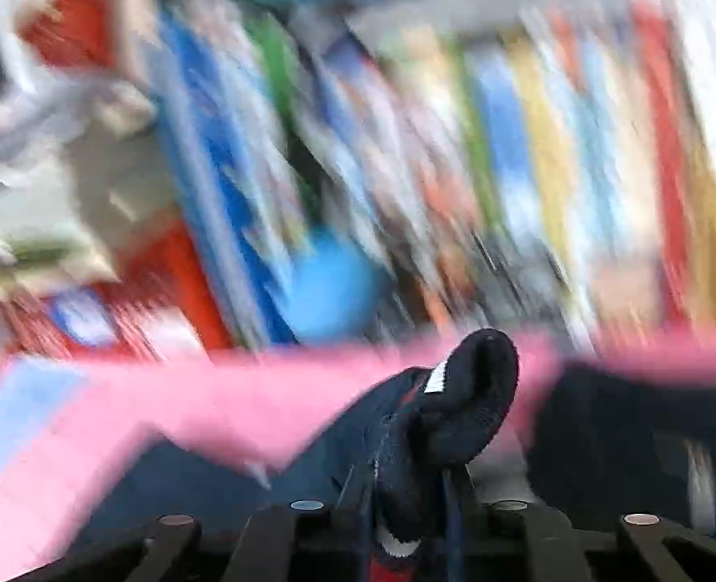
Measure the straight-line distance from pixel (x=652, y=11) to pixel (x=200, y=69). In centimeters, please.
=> Somewhere around 29.6cm.
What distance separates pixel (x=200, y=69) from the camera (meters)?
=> The camera is 0.398m from pixel (x=200, y=69).
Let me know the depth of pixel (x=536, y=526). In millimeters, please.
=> Estimated at 81mm.
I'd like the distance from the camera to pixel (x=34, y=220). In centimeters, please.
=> It's 44.9cm away.
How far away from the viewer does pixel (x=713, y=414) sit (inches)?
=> About 10.9in.
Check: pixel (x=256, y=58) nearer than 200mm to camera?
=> No
